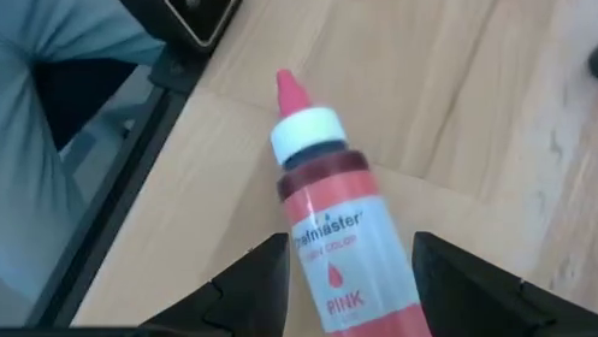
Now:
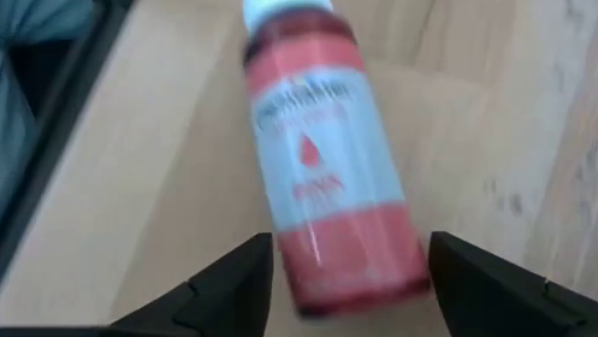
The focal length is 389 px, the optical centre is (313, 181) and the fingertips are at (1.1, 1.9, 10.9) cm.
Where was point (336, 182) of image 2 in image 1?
[357, 301]
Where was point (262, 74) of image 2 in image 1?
[295, 204]
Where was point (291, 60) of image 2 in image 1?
[316, 196]
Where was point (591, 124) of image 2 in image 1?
[564, 243]
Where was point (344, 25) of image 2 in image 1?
[361, 159]
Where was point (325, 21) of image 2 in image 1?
[343, 159]
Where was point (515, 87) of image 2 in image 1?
[505, 207]
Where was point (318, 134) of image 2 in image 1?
[340, 261]
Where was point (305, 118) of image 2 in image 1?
[330, 249]
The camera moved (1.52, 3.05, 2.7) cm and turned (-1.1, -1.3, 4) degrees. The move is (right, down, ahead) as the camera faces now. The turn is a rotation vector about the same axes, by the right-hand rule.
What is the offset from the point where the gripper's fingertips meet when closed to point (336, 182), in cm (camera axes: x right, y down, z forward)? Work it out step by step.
Match in image 1: (357, 301)
Lens distortion: small
Corrected for the turn = (357, 301) rotated by (1.1, 1.3, -4) degrees = (374, 290)
Shift in y = 290 - 182 = 108 px
Pixels from centre = 290 - 181 = 109 px
Depth = (focal length * move down - pixels from centre * move ahead) / shift = (389 * 3.05 - 109 * 2.7) / 108 = (1186.45 - 294.3) / 108 = 892.15 / 108 = 8.3 cm
Right of the camera = (x - centre x) * depth / focal length = (336 - 313) * 8.3 / 389 = 0.5 cm
Down from the camera = (y - centre y) * depth / focal length = (182 - 181) * 8.3 / 389 = 0.0 cm
Offset = (right, down, depth) - fingertips = (0.5, 0.0, 8.3) - (1.1, 1.9, 10.9) = (-0.6, -1.9, -2.6) cm
Would closing now pinch that exact spot? no
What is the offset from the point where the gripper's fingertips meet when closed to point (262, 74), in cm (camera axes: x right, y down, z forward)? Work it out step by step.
Match in image 1: (295, 204)
Lens distortion: small
Corrected for the turn = (295, 204) rotated by (1.1, 1.3, -4) degrees = (305, 197)
Shift in y = 197 - 74 = 123 px
Pixels from centre = 197 - 181 = 16 px
Depth = (focal length * move down - pixels from centre * move ahead) / shift = (389 * 3.05 - 16 * 2.7) / 123 = (1186.45 - 43.2) / 123 = 1143.25 / 123 = 9.3 cm
Right of the camera = (x - centre x) * depth / focal length = (262 - 313) * 9.3 / 389 = -1.2 cm
Down from the camera = (y - centre y) * depth / focal length = (74 - 181) * 9.3 / 389 = -2.6 cm
Offset = (right, down, depth) - fingertips = (-1.2, -2.6, 9.3) - (1.1, 1.9, 10.9) = (-2.3, -4.5, -1.6) cm
Would closing now pinch that exact spot? no
